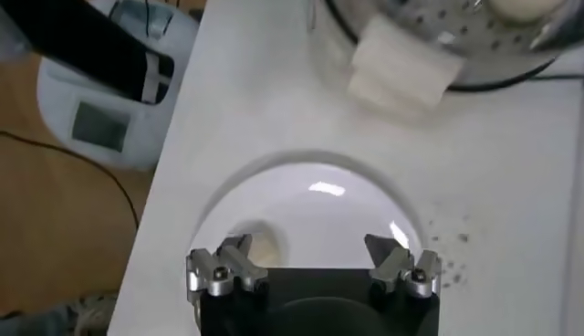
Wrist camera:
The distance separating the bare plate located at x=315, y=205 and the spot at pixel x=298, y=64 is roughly 208 mm.
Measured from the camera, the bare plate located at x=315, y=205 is 411 mm away.
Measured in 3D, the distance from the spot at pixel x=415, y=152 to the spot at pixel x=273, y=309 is 362 mm.
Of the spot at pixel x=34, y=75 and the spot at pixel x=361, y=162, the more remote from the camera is the spot at pixel x=34, y=75.
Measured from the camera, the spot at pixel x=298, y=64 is 445 mm away.
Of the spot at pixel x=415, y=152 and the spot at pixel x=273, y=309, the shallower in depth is the spot at pixel x=273, y=309.
